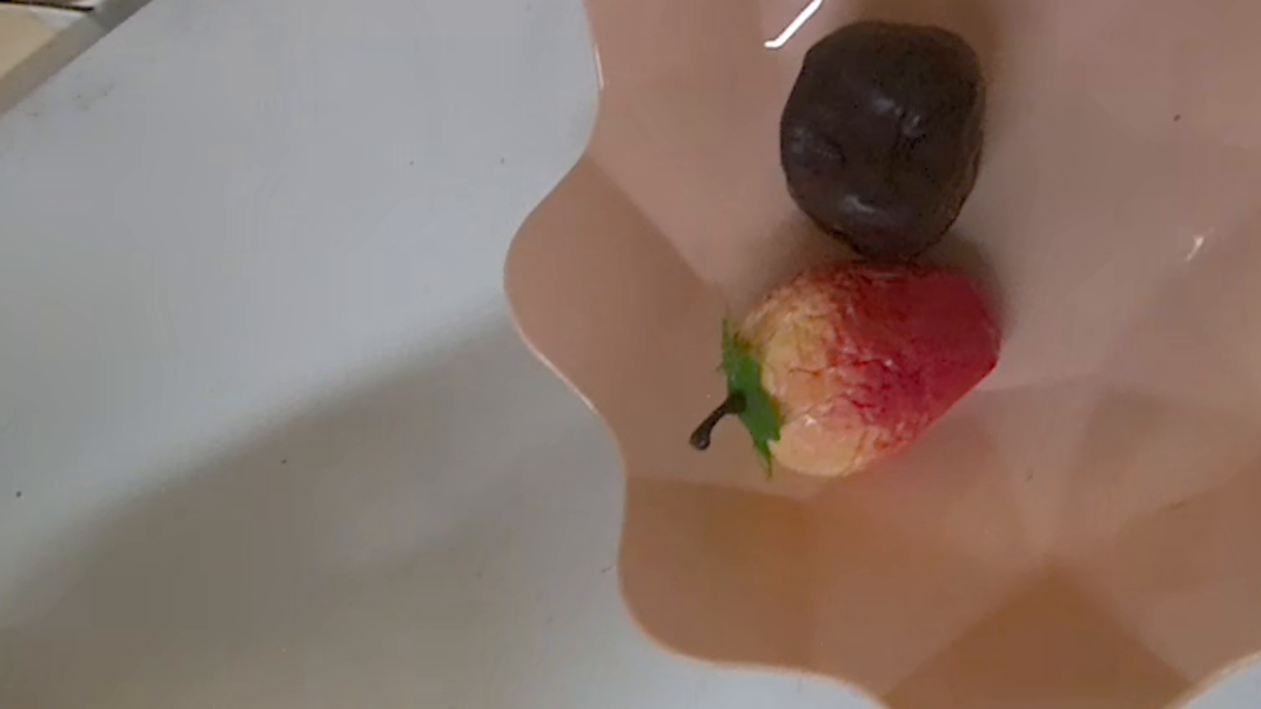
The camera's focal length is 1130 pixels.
Width-wise, the glossy red toy strawberry comes in at 6.9 centimetres.
